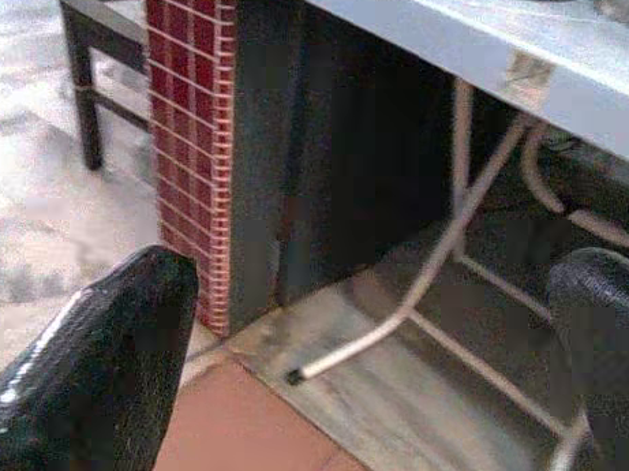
What's the camera's distance to pixel 253,410? Answer: It's roughly 0.905m from the lens.
Tell me the distance from the viewpoint to pixel 399,414. Answer: That's 0.937m.
Along the camera's optical axis, how much farther is pixel 336,419 than pixel 141,369? Answer: About 0.840m further away.
please estimate depth for pixel 321,98 Answer: I'd estimate 0.796m.
